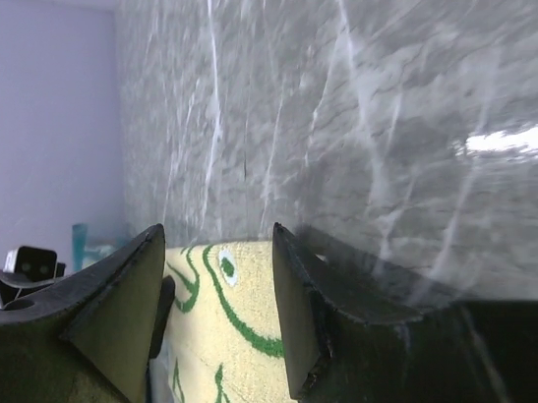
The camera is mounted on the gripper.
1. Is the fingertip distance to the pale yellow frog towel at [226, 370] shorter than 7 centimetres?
no
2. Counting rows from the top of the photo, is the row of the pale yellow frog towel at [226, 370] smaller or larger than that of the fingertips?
larger
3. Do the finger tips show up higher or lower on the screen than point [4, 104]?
lower
